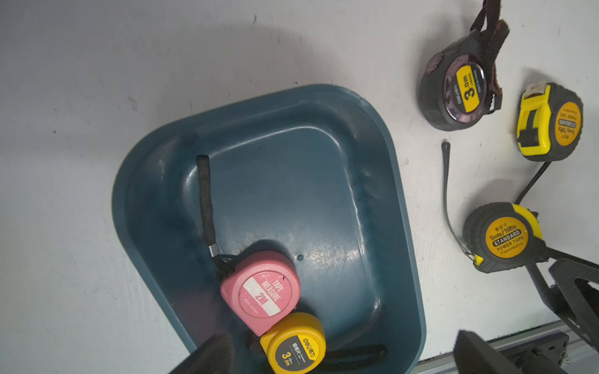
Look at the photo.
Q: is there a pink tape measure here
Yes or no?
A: yes
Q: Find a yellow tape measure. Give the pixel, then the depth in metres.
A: <293, 345>, 0.221 metres
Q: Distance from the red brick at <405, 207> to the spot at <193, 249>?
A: not found
